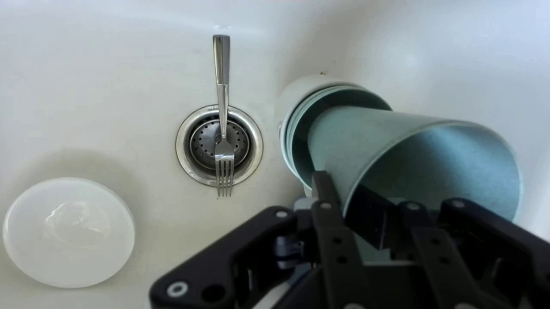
- more distant of the surface at (490, 228) / the white dish at (68, 232): the white dish at (68, 232)
- 3D distance between the fork at (221, 85) and the white dish at (68, 232): 26 cm
- the fork at (221, 85) range from camera: 39 cm
- lens-to-surface at (294, 177) distance: 44 cm
- farther target (the surface at (34, 63), the surface at (482, 42)): the surface at (482, 42)
- the surface at (240, 15) camera depth: 37 cm
- the surface at (490, 228) → the surface at (240, 15) length: 34 cm
- the surface at (449, 52) camera range: 41 cm
